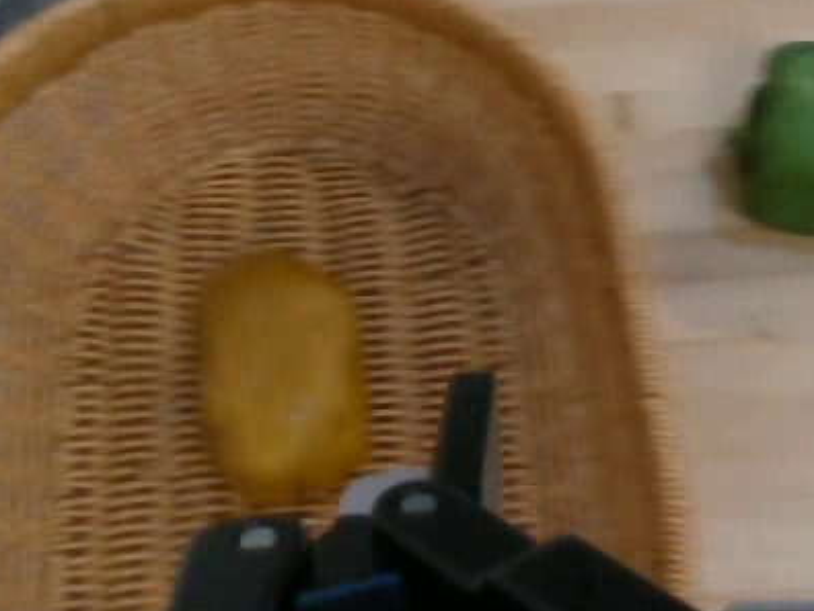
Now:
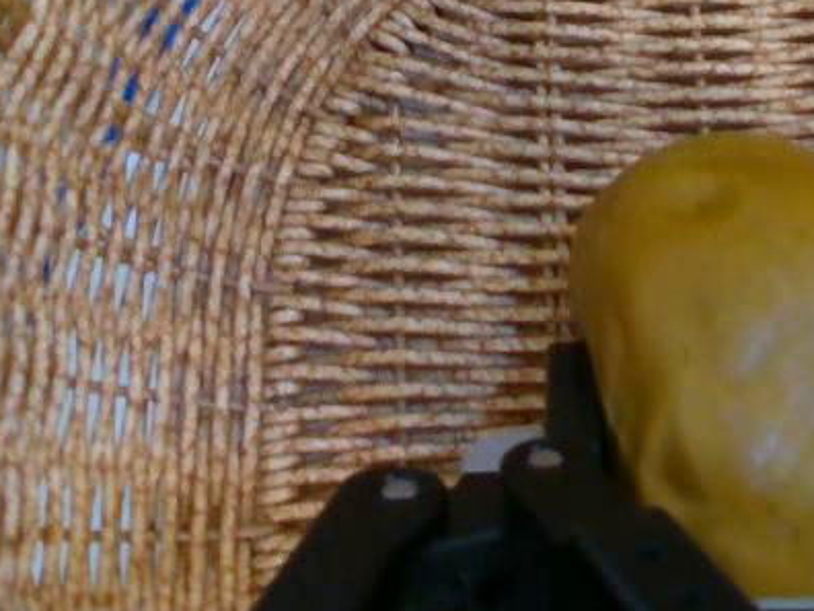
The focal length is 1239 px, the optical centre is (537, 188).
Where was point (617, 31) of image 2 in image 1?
[239, 210]
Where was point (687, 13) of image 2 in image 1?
[273, 200]
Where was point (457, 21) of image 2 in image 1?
[162, 210]
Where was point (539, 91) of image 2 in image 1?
[200, 239]
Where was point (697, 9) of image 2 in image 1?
[278, 198]
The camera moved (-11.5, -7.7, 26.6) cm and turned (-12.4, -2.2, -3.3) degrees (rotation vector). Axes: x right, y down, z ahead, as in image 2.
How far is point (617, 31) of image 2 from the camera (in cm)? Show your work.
In image 1: (239, 210)
Lens distortion: small
With the camera's turn undone = (239, 210) rotated by (12.4, 2.2, 3.3) degrees = (290, -77)
Disparity in x = 290 − 617 = -327 px
Pixels from centre = 290 − 537 = -247 px
Depth = (focal length × move right − pixels from centre × move ahead) ÷ disparity = (1239 × (-11.5) − (-247) × 26.6) ÷ (-327) = (-14248.5 − (-6570.2)) ÷ (-327) = -7678.3 ÷ (-327) = 23.5 cm
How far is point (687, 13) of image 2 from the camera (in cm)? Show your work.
In image 1: (273, 200)
Lens distortion: small
With the camera's turn undone = (273, 200) rotated by (12.4, 2.2, 3.3) degrees = (325, -85)
Disparity in x = 325 − 687 = -362 px
Pixels from centre = 325 − 537 = -212 px
Depth = (focal length × move right − pixels from centre × move ahead) ÷ disparity = (1239 × (-11.5) − (-212) × 26.6) ÷ (-362) = (-14248.5 − (-5639.2)) ÷ (-362) = -8609.3 ÷ (-362) = 23.8 cm
